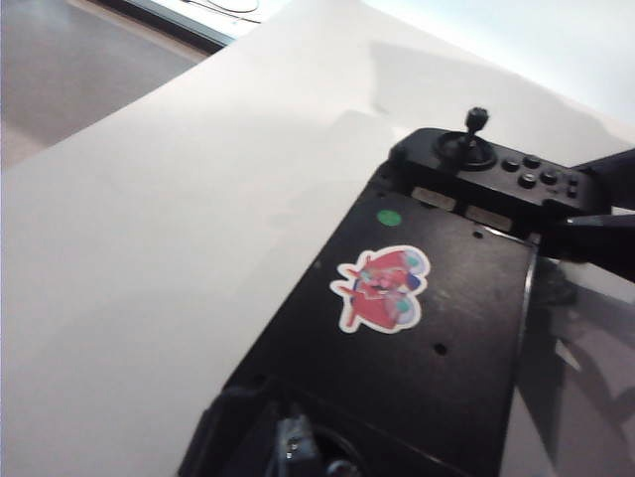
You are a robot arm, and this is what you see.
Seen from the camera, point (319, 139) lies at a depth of 0.266 meters.
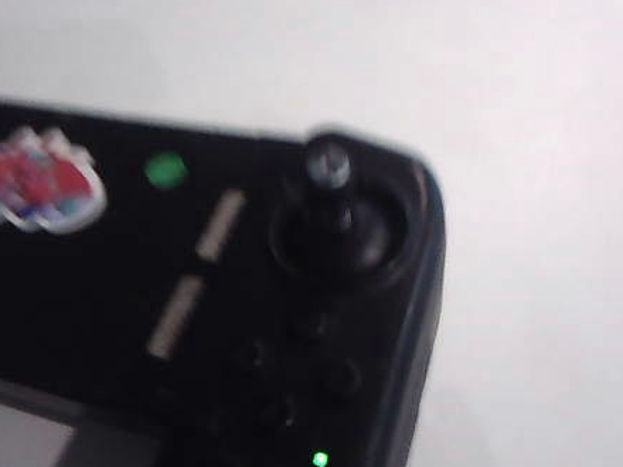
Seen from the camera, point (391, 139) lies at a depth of 0.193 meters.
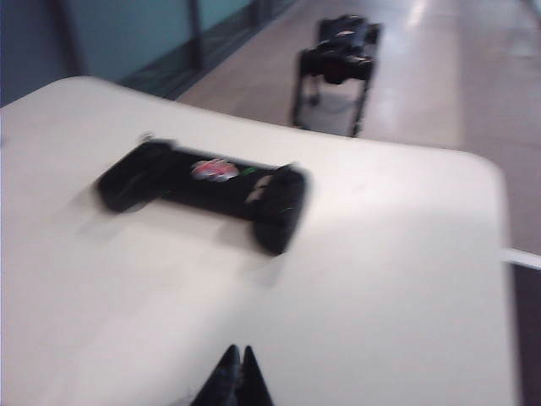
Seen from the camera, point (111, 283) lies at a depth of 0.351 meters.
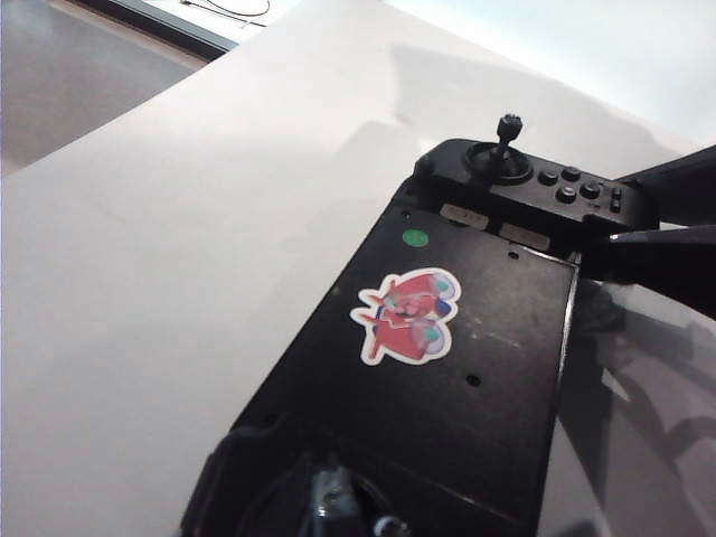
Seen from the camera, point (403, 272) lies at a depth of 0.181 meters.
